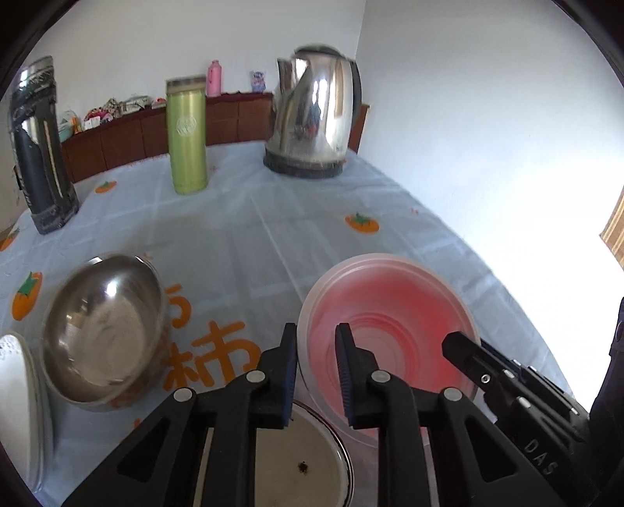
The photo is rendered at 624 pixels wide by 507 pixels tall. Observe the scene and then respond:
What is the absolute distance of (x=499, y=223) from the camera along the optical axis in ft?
3.741

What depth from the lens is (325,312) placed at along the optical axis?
13.9cm

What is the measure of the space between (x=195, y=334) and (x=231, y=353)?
0.036 metres

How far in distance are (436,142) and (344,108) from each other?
1488mm

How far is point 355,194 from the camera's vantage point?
38.7 centimetres

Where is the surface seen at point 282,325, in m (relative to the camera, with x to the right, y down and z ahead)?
(-0.027, 0.049, 0.199)

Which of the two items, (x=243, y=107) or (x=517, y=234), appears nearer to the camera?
(x=517, y=234)

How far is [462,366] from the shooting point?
0.110 m

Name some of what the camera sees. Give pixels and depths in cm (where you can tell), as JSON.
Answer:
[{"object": "white enamel bowl", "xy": [296, 460], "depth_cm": 12.5}, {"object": "tablecloth", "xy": [249, 233], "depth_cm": 27.7}, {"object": "white flowered dish", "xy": [15, 397]}, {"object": "steel kettle", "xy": [316, 113], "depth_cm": 34.2}, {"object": "green flask", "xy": [187, 136], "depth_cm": 26.6}, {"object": "dark thermos", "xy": [39, 148]}]

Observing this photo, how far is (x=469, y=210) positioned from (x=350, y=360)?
1.667m

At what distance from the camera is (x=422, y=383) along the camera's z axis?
150mm

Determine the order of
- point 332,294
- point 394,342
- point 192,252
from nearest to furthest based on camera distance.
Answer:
point 332,294
point 394,342
point 192,252

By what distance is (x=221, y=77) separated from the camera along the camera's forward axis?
152.9 cm

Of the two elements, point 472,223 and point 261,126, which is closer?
point 472,223

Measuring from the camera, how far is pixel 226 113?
5.094ft

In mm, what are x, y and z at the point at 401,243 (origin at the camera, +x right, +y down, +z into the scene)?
(119, -35, 310)

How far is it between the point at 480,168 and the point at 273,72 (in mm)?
1961

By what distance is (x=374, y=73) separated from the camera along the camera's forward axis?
5.415ft
